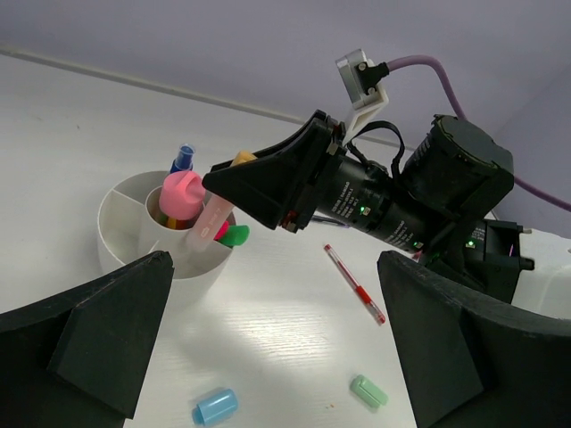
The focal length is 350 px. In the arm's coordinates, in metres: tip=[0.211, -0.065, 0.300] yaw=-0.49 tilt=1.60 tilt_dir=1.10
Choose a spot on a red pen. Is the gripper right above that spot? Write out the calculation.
Red pen: pixel (373, 309)
Spot straight below the gripper: (174, 408)
Offset right in the picture: about 0.267 m
Offset up in the picture: about 0.160 m
Picture right, in the arm's axes = (cos(yaw), sin(yaw)) = (cos(-0.49), sin(-0.49)) = (0.882, -0.471)
Picture up, in the arm's axes = (-sin(yaw), cos(yaw)) = (0.471, 0.882)
Move = offset right * picture right + offset up * picture up = 0.267 * (0.882, -0.471) + 0.160 * (0.471, 0.882) = (0.311, 0.015) m
Target = tip + move = (0.211, -0.065) + (0.311, 0.015) = (0.522, -0.050) m
Distance to move = sqrt(0.311^2 + 0.015^2) = 0.311 m
Lined up (within 0.02 m)? 0.311 >= 0.02, so no
